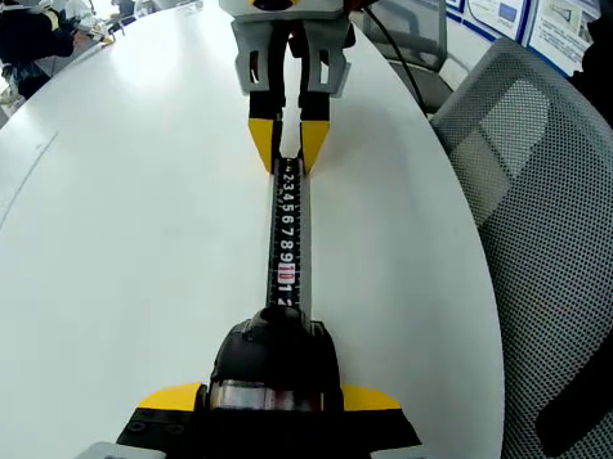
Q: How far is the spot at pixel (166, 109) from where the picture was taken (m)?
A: 0.307
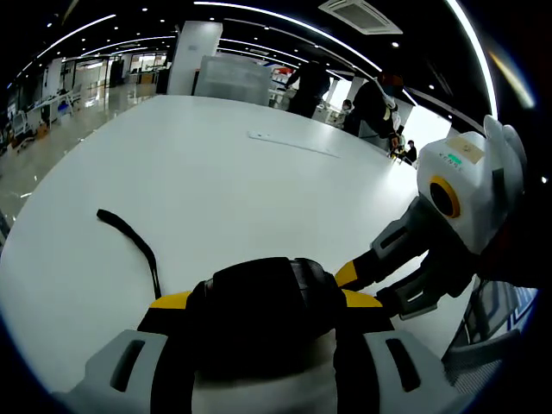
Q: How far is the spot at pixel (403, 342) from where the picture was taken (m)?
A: 0.046
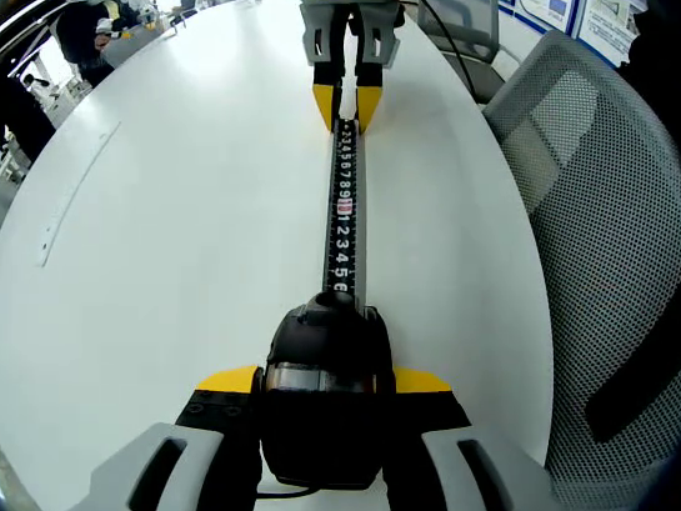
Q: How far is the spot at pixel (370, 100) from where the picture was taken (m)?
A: 0.205
